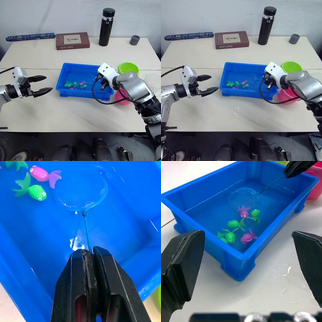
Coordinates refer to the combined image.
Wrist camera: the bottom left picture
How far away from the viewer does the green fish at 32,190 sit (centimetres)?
I'd say 15.4 cm.
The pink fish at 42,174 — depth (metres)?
It's 0.162 m away.
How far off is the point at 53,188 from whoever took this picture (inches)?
It's roughly 6.7 in from the lens.
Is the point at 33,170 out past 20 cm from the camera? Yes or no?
No
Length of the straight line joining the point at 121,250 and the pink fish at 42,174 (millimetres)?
About 140 mm, straight-line.
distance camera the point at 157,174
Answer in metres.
It's about 0.141 m away.
